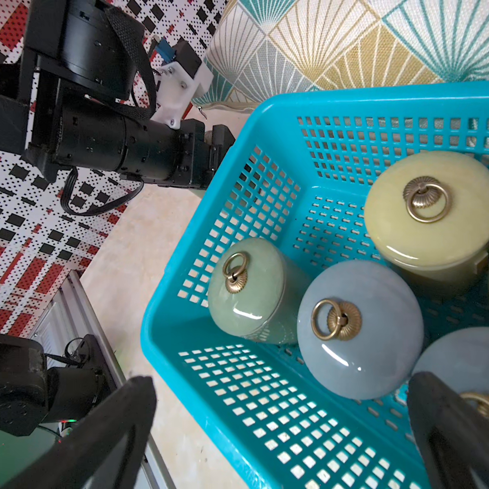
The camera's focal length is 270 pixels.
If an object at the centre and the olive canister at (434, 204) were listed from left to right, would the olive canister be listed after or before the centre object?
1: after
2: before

1

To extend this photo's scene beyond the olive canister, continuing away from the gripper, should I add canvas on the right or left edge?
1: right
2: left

1

